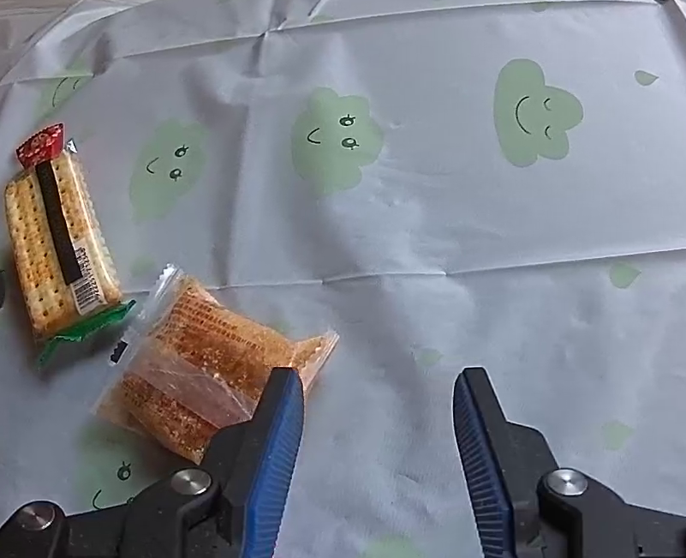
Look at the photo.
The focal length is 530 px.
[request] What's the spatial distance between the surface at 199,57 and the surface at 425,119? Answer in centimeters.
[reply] Looks like 15.4cm.
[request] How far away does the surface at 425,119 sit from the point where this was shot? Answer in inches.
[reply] I'd estimate 9.5in.
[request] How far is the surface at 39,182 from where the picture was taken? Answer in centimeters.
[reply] Roughly 23.6cm from the viewpoint.
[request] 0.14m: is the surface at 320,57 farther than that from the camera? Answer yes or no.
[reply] yes
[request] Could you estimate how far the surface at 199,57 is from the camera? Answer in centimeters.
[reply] Around 29.9cm.
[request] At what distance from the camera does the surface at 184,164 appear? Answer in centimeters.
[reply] It's 26.3cm away.
